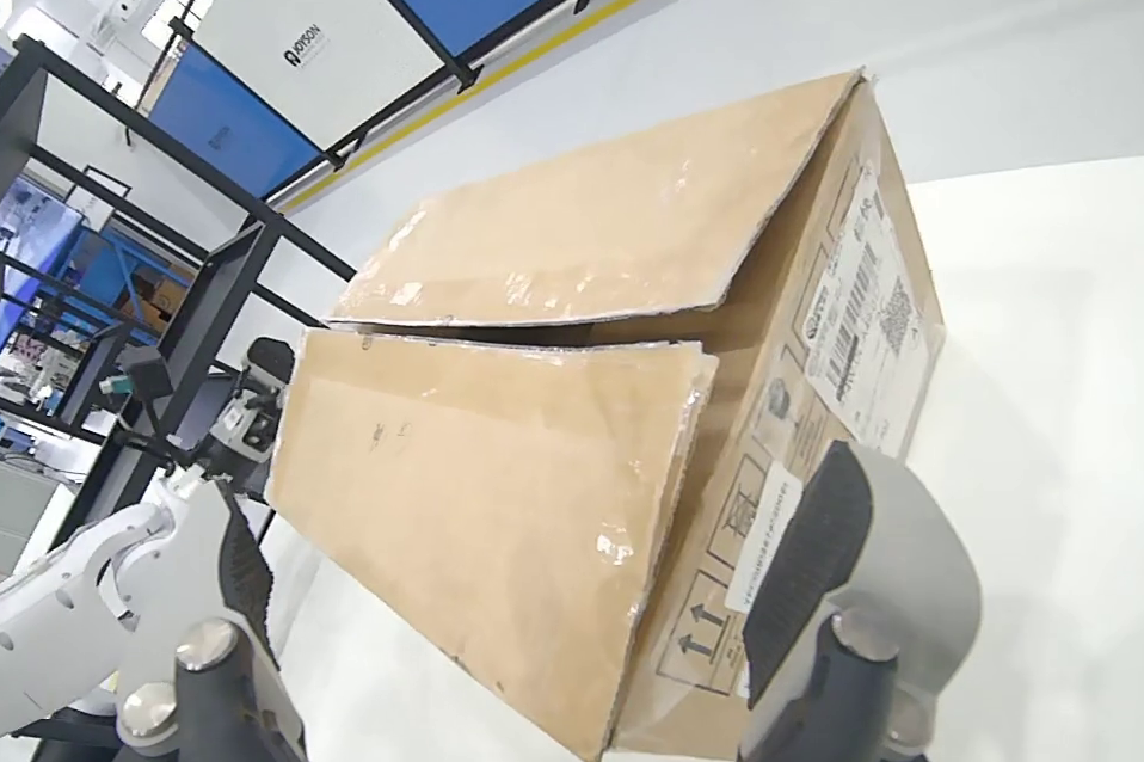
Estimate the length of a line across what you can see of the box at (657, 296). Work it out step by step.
True size ~ 24.1 cm
Opposite edges: (456, 660), (771, 93)
Apparent size = sqrt((771 - 456)**2 + (660 - 93)**2) = 649 px
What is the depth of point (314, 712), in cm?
52.2
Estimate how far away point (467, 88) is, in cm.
271.5
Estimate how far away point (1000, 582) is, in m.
0.24
